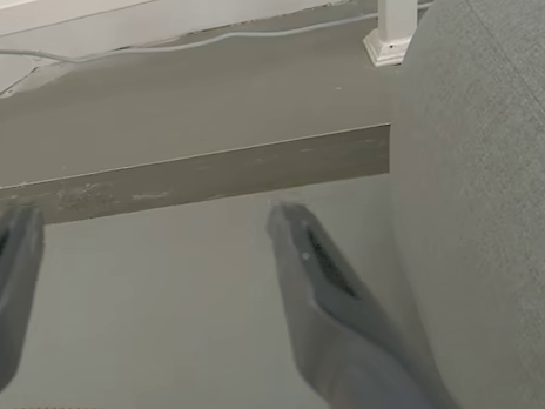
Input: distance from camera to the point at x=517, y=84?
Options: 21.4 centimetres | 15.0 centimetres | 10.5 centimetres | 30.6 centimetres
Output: 30.6 centimetres
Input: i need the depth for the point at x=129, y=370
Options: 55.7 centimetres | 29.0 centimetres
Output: 55.7 centimetres
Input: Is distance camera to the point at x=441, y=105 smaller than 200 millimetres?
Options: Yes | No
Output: No
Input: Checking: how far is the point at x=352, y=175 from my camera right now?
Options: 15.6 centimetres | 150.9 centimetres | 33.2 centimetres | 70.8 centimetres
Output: 70.8 centimetres
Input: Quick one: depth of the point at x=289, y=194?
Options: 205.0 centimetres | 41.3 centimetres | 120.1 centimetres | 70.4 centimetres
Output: 70.4 centimetres
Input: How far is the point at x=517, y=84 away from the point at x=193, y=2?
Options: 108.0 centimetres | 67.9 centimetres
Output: 67.9 centimetres
